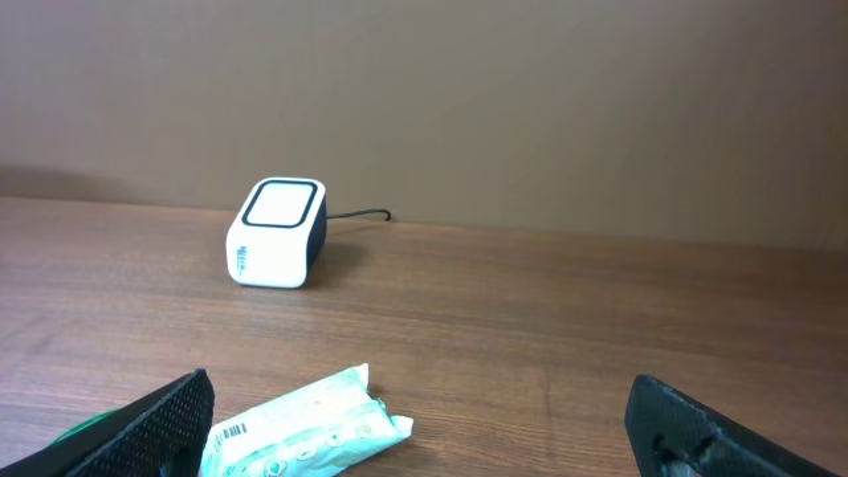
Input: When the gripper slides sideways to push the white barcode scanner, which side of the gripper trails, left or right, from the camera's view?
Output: Right
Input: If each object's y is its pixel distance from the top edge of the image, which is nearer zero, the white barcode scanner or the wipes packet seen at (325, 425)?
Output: The white barcode scanner
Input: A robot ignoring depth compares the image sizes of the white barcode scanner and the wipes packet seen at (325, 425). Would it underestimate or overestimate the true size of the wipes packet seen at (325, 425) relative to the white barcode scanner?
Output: Overestimate
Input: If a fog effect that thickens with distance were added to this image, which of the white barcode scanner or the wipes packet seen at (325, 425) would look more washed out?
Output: The white barcode scanner
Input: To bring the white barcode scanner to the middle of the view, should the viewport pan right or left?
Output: Left
